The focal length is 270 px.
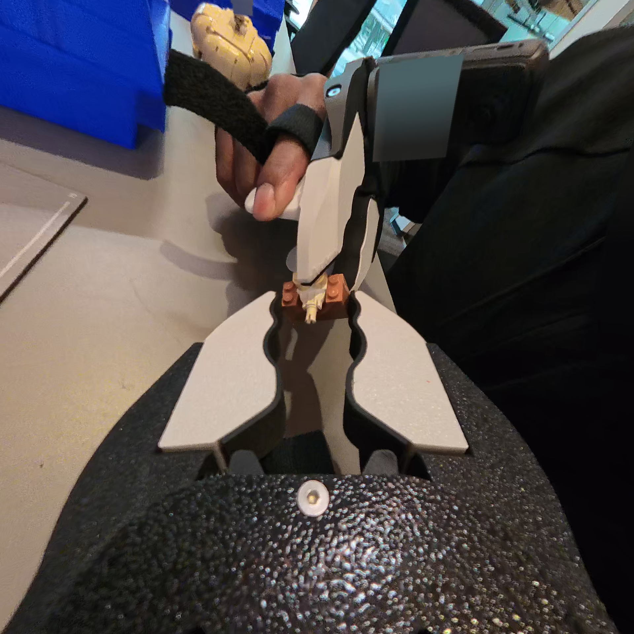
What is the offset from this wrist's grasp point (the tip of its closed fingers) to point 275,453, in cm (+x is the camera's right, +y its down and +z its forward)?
(-2.3, 9.0, 1.0)

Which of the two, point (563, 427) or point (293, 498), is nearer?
point (293, 498)

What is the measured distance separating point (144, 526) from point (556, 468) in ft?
0.815

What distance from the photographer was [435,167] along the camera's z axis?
32.0 centimetres

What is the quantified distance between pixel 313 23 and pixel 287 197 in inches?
44.79

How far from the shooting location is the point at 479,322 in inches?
9.17

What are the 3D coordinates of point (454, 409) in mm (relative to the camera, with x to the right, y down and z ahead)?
(36, 24, 70)

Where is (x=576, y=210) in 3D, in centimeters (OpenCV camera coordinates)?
(19.2, -7.9, 19.7)

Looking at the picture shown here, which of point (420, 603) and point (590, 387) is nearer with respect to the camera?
point (420, 603)

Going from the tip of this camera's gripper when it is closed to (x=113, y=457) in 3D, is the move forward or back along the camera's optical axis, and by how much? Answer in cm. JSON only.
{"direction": "back", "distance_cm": 8.4}

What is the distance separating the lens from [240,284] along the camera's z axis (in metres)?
0.202

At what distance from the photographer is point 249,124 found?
12.8 centimetres

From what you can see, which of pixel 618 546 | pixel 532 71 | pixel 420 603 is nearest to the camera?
pixel 420 603

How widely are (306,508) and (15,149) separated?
259 mm

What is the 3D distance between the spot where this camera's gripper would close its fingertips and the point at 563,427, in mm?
193

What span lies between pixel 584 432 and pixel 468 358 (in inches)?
3.32

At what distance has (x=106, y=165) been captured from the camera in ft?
0.635

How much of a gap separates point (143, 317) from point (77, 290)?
0.034m

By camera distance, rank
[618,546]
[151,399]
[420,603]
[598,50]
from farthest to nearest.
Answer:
[598,50] → [618,546] → [151,399] → [420,603]

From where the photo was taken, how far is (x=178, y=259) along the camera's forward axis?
18.5 centimetres

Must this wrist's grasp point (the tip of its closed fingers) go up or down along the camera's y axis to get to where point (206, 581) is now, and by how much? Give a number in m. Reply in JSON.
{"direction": "down", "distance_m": 0.050}

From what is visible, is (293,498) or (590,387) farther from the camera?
(590,387)

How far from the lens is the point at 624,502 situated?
0.155 meters

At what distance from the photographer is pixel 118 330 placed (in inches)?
5.65

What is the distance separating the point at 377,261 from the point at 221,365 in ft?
0.914

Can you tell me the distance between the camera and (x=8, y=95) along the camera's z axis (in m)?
0.169

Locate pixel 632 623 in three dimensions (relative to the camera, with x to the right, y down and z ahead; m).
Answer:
(0.180, 0.175, 0.152)
